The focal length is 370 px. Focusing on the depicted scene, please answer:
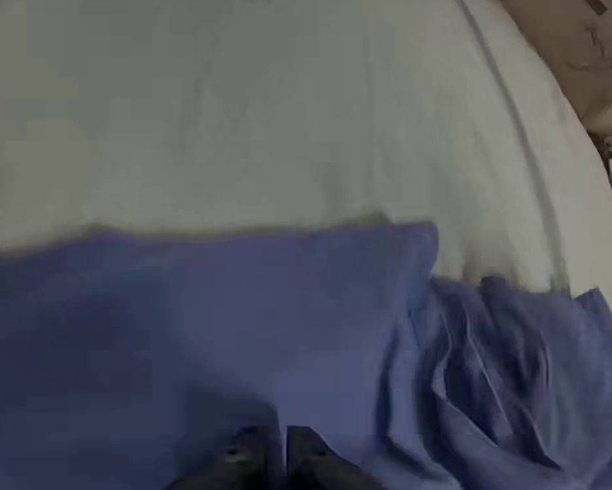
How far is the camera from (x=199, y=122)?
162 millimetres

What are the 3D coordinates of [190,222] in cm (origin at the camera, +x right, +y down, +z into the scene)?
(-4.5, -0.9, 14.2)

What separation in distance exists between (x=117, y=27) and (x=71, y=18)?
2.8 centimetres

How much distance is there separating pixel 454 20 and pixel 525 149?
7.96 inches

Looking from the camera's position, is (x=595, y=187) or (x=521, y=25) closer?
(x=595, y=187)

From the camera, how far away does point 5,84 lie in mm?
124

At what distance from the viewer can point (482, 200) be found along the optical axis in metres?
0.251

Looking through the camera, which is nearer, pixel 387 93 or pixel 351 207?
pixel 351 207

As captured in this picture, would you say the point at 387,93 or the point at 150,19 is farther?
the point at 387,93

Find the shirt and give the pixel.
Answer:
(179, 361)

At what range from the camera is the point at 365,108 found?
22.4cm

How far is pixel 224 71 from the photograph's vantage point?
18.1cm

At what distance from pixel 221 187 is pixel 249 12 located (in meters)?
0.141

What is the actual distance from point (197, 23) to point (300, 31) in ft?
0.238

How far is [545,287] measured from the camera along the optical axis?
0.259 m

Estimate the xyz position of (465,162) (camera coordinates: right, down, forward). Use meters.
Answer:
(0.118, -0.062, 0.258)

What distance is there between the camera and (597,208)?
42.6 cm

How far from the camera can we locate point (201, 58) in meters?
0.178
